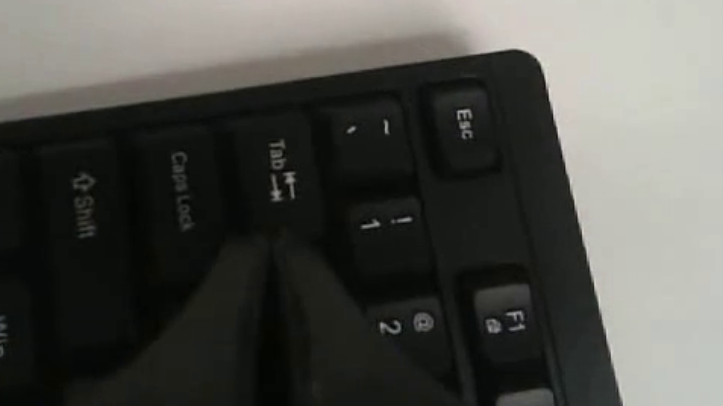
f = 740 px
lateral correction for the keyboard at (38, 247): 0.043 meters left
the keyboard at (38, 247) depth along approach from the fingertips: 0.024 meters
